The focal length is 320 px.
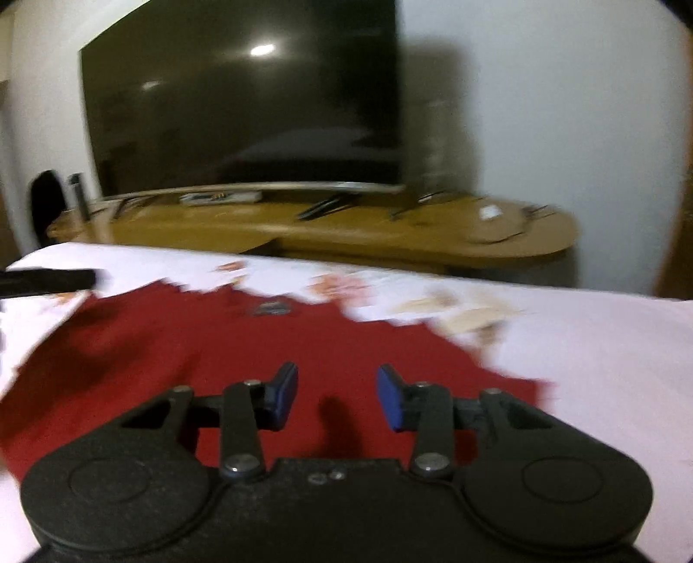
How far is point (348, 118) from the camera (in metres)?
0.669

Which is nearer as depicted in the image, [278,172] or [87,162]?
[278,172]

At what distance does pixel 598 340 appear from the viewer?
0.242 m

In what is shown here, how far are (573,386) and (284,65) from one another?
32.66 inches

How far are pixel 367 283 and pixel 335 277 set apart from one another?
0.120ft

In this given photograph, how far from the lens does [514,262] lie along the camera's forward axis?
592 mm

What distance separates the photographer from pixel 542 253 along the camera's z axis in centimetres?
59.6

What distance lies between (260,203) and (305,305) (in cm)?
66.5

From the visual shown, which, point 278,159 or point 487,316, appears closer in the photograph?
point 487,316

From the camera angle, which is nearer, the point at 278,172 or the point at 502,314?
the point at 502,314

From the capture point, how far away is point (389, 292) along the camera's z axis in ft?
1.067

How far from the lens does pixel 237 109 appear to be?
2.370ft

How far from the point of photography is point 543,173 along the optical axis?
804 millimetres

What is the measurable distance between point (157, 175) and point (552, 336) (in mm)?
1143

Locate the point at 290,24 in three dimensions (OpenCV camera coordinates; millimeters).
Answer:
(-125, -651, 558)

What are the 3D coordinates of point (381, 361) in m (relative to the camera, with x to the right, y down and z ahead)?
(0.027, 0.045, 0.224)

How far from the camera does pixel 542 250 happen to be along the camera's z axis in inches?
23.76

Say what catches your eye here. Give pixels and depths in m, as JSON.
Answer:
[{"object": "white flowered bedsheet", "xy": [598, 347], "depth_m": 0.234}, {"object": "red garment", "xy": [243, 347], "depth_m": 0.245}, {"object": "large dark television", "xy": [243, 113], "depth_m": 0.724}, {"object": "white wall", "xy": [542, 108], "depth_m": 0.698}, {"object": "low wooden TV stand", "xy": [390, 234], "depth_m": 0.668}]
